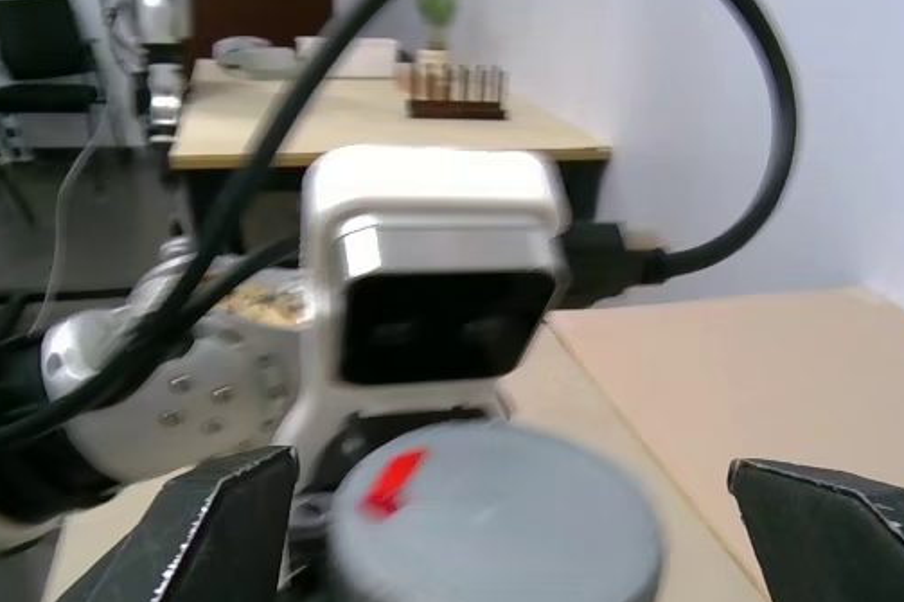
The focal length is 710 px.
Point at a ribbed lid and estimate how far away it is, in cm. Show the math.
Position in the image: (507, 554)
Opposite edges: (331, 533), (660, 565)
Apparent span = sqrt((660 - 331)**2 + (565 - 533)**2) = 331 px
Actual span ~ 4.7 cm
Depth = focal length * actual span / apparent span = 710 * 4.7 / 331 = 10.1 cm
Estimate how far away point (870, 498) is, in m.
0.075
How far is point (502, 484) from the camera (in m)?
0.110
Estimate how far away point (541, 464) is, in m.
0.117
